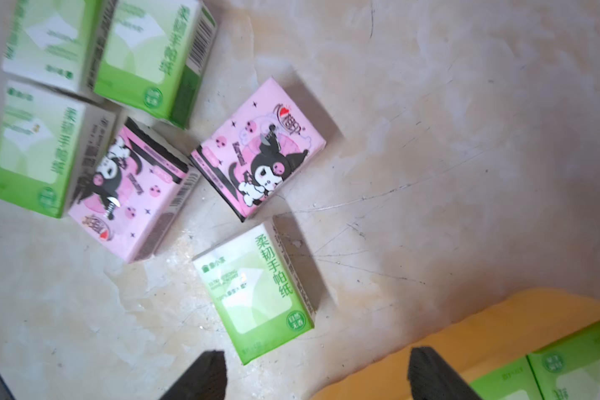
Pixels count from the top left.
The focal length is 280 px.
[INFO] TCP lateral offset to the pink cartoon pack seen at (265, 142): 0.032 m to the left
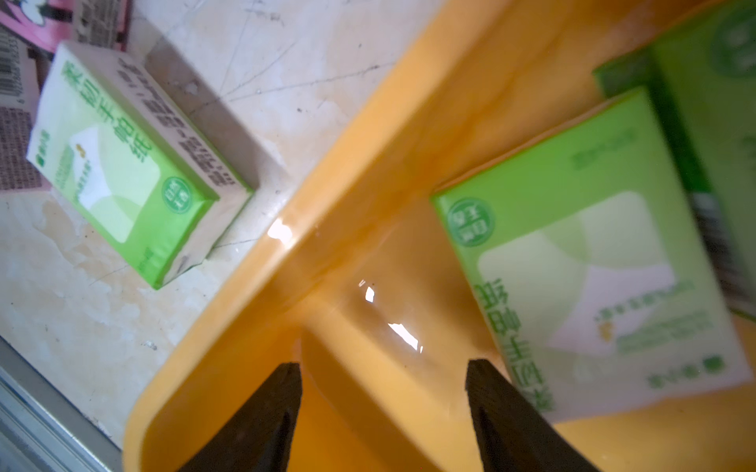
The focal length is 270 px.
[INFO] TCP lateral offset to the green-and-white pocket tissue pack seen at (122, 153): 0.096 m to the left
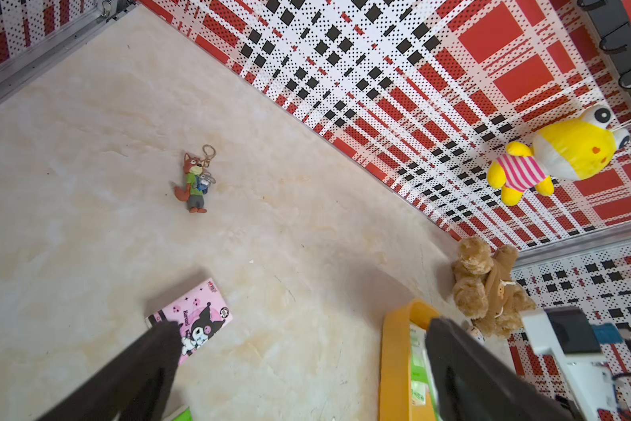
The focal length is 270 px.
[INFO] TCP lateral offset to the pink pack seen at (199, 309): 0.112 m to the left
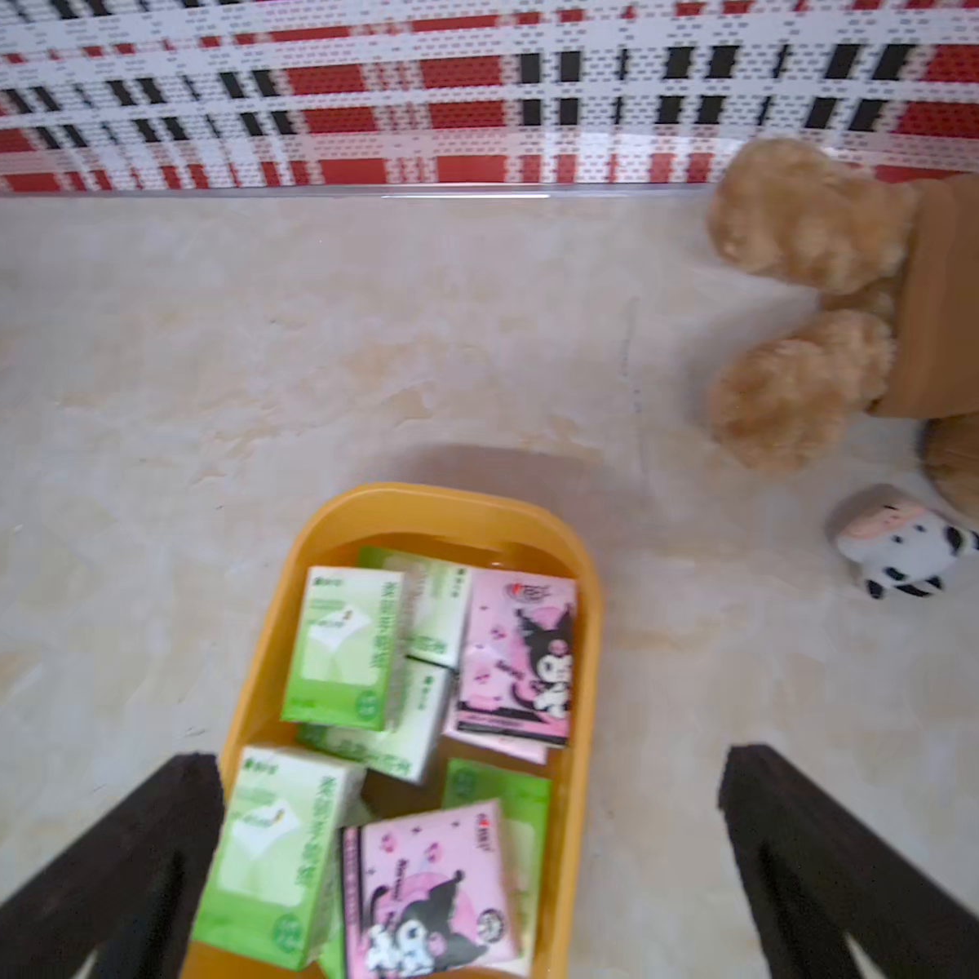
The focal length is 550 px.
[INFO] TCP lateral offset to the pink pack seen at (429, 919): 0.015 m to the left
